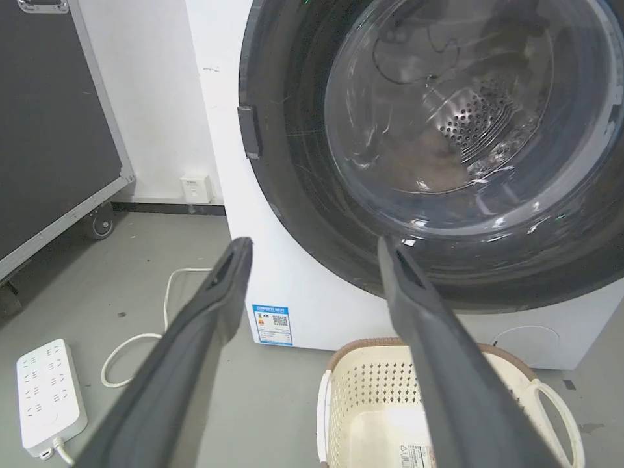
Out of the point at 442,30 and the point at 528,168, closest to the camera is the point at 442,30.
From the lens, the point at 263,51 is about 33 cm away.
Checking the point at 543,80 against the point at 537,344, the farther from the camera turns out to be the point at 537,344.
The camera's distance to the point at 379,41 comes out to 35 cm.
